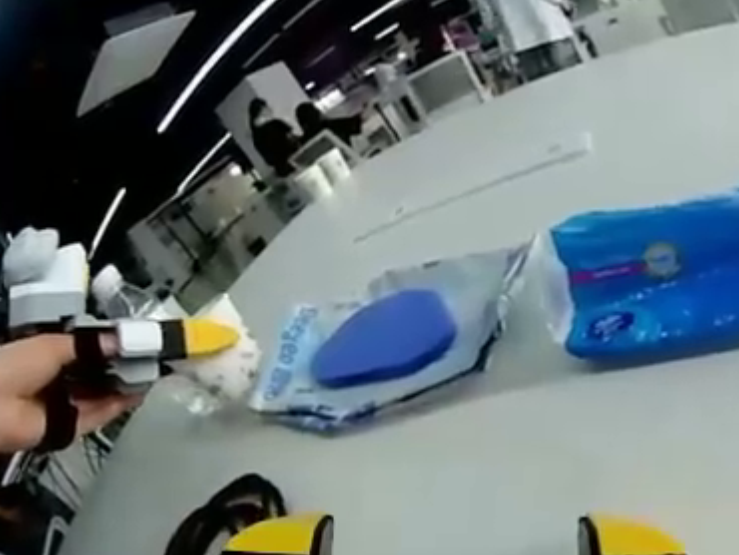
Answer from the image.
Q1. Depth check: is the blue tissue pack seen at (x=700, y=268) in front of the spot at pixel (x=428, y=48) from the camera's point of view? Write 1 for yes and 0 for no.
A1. 1

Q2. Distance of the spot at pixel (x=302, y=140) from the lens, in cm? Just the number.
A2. 304.4

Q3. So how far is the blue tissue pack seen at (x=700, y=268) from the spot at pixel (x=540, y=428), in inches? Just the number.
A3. 4.0

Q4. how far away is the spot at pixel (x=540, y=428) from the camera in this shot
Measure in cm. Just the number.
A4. 15.0

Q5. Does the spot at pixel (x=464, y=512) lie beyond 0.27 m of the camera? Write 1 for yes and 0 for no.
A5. 0

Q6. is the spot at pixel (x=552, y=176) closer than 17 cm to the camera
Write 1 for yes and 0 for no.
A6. 0

